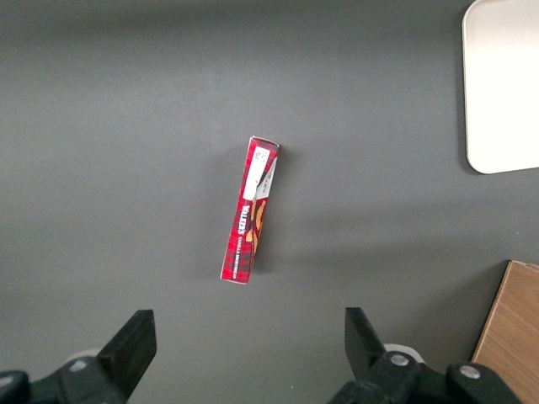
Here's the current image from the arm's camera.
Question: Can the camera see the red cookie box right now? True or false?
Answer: true

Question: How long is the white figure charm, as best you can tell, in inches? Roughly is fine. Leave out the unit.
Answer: not in view

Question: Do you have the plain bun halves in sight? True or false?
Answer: false

